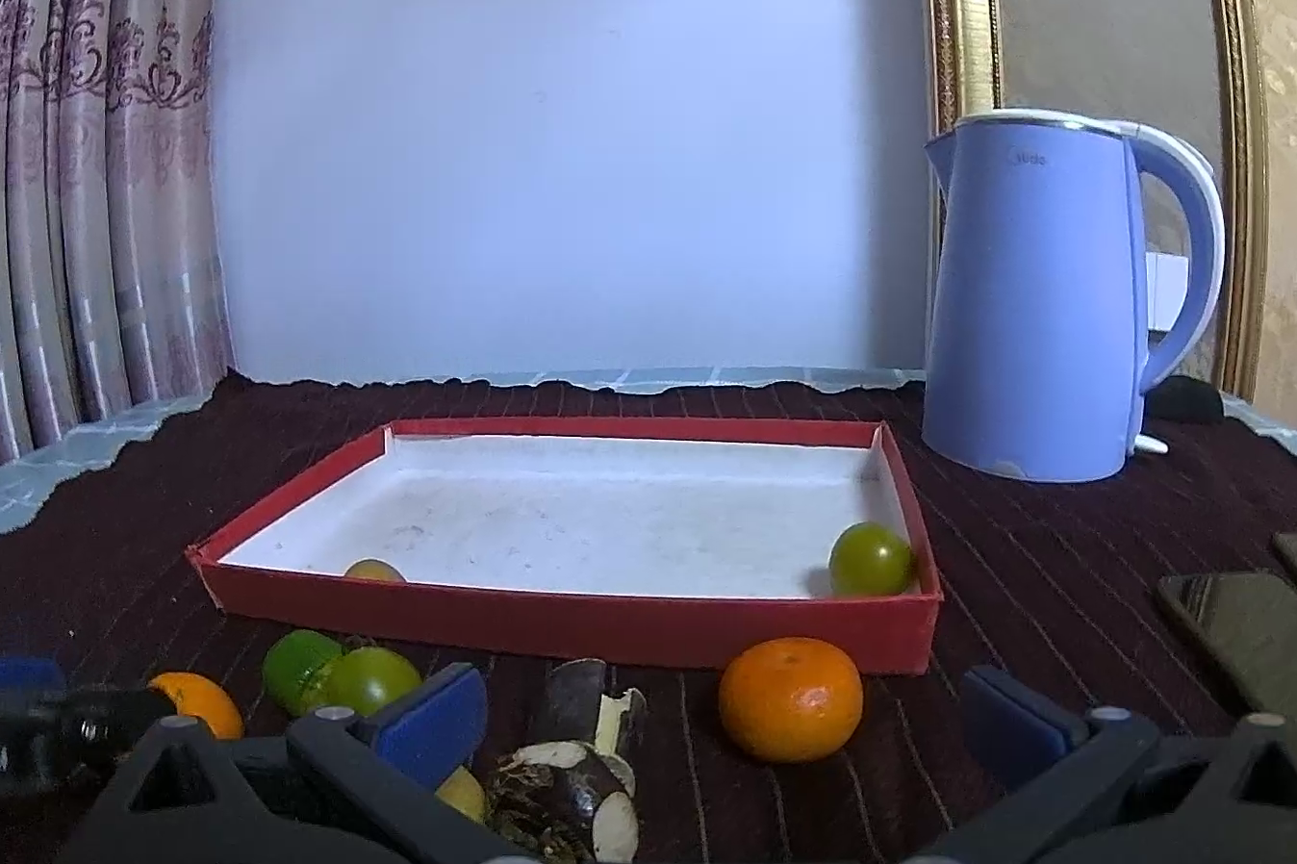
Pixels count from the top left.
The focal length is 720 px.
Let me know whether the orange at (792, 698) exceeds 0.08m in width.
no
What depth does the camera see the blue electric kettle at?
0.402m
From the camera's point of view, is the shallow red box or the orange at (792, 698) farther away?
the shallow red box
